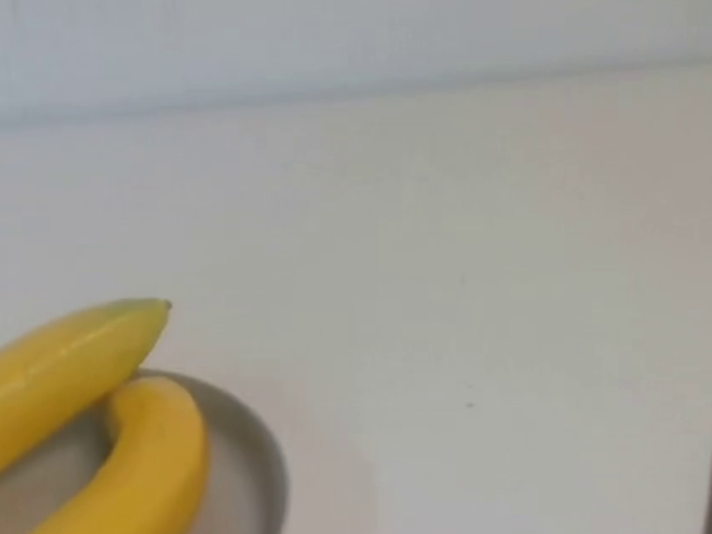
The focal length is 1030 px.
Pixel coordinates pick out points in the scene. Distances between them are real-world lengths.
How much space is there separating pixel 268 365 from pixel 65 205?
21.2cm

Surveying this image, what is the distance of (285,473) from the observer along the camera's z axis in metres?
0.395

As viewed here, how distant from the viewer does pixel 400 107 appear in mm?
694

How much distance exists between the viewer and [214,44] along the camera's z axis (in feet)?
2.212

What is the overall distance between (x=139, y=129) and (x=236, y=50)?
8.3 centimetres

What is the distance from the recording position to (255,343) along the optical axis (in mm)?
474

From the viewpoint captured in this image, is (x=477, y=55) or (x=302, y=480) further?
(x=477, y=55)

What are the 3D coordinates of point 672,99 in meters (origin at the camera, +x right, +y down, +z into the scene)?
(0.207, -0.110, 0.675)

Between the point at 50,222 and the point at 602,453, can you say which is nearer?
the point at 602,453

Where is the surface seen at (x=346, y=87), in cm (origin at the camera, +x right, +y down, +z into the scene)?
(-0.6, -12.1, 69.9)

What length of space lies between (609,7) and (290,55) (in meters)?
0.214

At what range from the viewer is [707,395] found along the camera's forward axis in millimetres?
417

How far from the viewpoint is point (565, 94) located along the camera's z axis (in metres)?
0.696

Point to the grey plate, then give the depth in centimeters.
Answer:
(239, 521), 36.9 centimeters

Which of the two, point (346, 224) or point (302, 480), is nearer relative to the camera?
point (302, 480)

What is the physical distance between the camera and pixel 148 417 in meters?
0.391

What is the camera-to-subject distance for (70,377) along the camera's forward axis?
1.310 feet

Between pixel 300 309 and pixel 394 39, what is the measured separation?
0.260 metres
